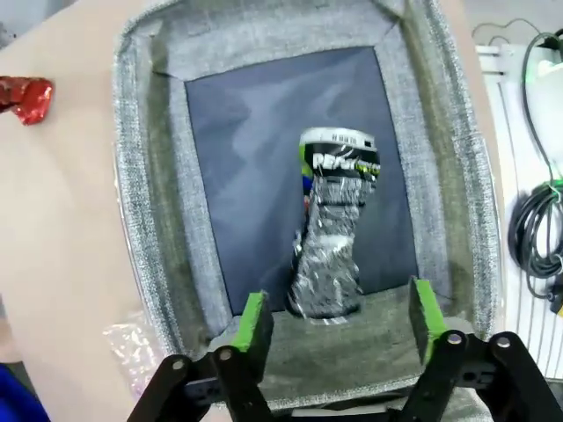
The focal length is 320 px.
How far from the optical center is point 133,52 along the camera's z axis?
19.4 cm

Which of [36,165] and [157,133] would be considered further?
[36,165]

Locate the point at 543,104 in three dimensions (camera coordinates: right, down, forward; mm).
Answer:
(354, -151, 307)

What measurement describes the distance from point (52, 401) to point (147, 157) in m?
0.36

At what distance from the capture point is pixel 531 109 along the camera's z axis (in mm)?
329

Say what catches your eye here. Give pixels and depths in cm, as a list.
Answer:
- basket [132,193]: 18.9 cm
- red can [26,97]: 24.2 cm
- black can [336,237]: 20.6 cm

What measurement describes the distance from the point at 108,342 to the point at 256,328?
24.6cm

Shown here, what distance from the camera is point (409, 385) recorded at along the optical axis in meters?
0.18

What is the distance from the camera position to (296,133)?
247 millimetres

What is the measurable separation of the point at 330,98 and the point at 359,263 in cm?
13.5

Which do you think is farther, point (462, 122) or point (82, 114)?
point (82, 114)

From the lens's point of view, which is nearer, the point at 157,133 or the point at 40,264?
the point at 157,133

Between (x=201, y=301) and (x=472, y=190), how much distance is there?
218 millimetres

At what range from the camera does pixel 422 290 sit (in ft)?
0.39

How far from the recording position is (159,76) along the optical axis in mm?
224

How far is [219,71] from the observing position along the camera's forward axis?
0.24 meters

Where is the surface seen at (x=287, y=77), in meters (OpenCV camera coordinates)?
(0.005, -0.112, 0.243)

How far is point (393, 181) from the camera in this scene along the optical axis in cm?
24.5
